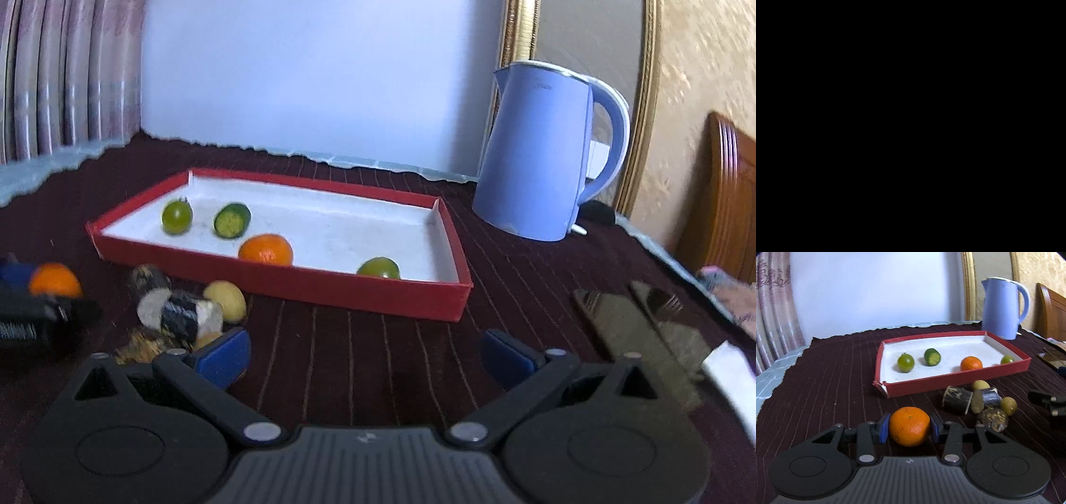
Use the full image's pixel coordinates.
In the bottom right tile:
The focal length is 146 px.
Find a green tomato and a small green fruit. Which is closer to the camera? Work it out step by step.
Green tomato: pixel (905, 363), depth ≈ 27.5 cm
Small green fruit: pixel (1007, 359), depth ≈ 24.5 cm
Comparison: 24.5 < 27.5
Answer: small green fruit
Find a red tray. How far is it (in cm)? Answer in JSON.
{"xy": [957, 379], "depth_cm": 22.5}
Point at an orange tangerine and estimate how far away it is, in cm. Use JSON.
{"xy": [909, 426], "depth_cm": 12.2}
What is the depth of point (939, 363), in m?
0.310
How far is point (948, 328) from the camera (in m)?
0.544
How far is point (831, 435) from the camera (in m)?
0.082
